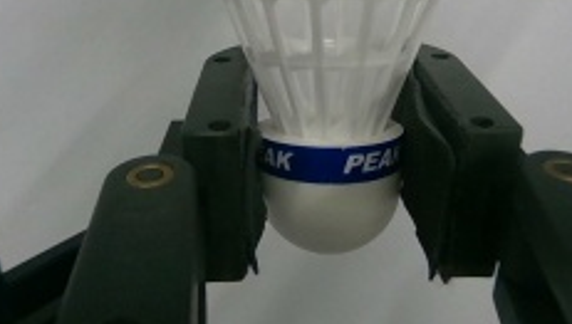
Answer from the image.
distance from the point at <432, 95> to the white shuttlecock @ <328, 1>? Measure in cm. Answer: Roughly 3 cm
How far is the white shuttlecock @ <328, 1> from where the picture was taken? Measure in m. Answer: Roughly 0.06 m
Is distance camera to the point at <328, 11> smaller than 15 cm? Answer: Yes
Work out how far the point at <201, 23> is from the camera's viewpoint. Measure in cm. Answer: Roughly 15 cm
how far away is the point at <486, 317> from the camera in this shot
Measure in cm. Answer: Roughly 16 cm
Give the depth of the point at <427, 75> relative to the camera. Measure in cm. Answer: Roughly 9 cm
